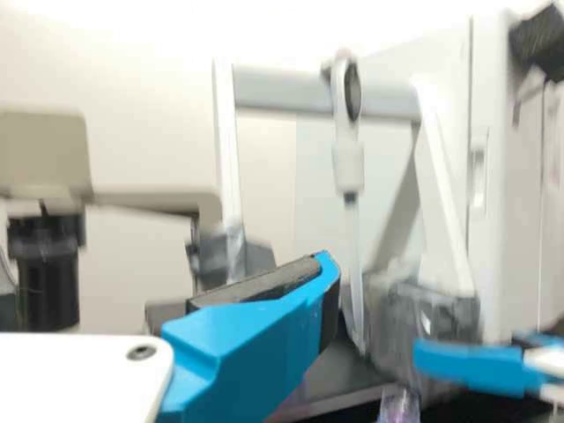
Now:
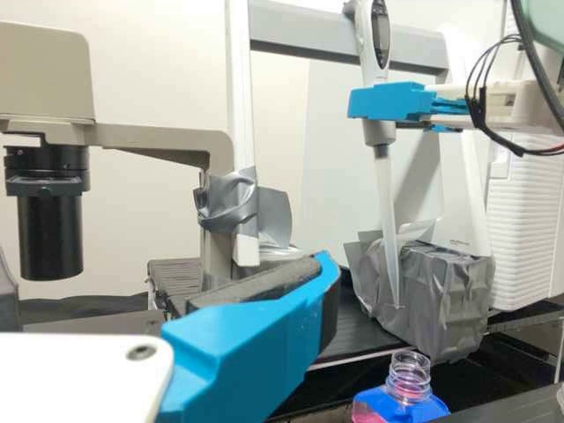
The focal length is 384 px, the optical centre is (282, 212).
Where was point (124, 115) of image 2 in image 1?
[121, 163]
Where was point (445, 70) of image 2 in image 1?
[418, 120]
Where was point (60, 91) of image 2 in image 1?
[59, 161]
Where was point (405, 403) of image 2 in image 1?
out of view
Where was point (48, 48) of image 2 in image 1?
[48, 125]
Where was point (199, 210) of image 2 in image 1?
[191, 264]
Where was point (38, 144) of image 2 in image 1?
[37, 212]
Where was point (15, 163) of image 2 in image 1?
[16, 232]
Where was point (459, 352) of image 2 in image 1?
[452, 391]
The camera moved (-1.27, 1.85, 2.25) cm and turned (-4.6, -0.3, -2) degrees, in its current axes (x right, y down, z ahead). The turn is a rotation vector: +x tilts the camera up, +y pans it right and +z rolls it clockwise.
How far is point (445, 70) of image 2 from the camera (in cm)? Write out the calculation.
Match in image 1: (418, 120)
Lens distortion: small
Corrected for the turn = (418, 120) rotated by (4.6, 0.3, 2) degrees = (427, 91)
Shift in y = 91 - 70 = 21 px
Pixels from centre = 91 - 212 = -121 px
Depth = (focal length · move down - pixels from centre · move ahead) / shift = (384 · 1.85 - (-121) · 2.25) / 21 = (710.4 - (-272.25)) / 21 = 982.65 / 21 = 46.8 cm
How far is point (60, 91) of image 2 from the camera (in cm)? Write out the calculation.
Match in image 1: (59, 161)
Lens distortion: small
Corrected for the turn = (59, 161) rotated by (4.6, 0.3, 2) degrees = (61, 122)
Shift in y = 122 - 91 = 31 px
Pixels from centre = 122 - 212 = -90 px
Depth = (focal length · move down - pixels from centre · move ahead) / shift = (384 · 1.85 - (-90) · 2.25) / 31 = (710.4 - (-202.5)) / 31 = 912.9 / 31 = 29.4 cm
